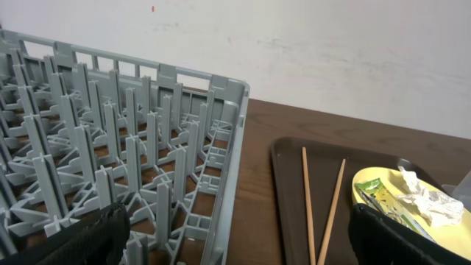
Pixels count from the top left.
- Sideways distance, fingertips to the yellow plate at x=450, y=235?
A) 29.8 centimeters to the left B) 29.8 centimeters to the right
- B)
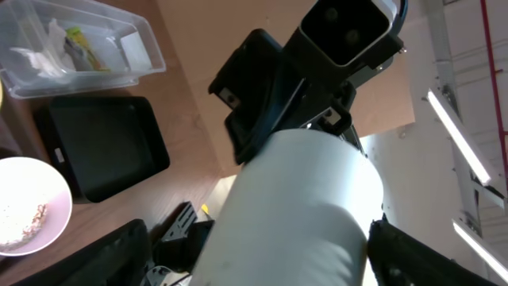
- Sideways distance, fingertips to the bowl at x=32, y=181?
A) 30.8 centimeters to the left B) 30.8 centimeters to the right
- A)
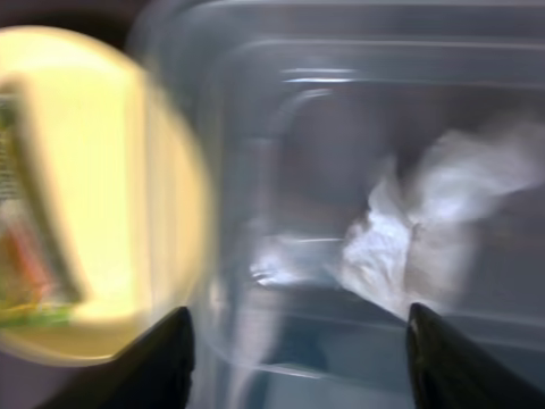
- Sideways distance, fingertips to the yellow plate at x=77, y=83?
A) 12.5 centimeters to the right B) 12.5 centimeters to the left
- B)
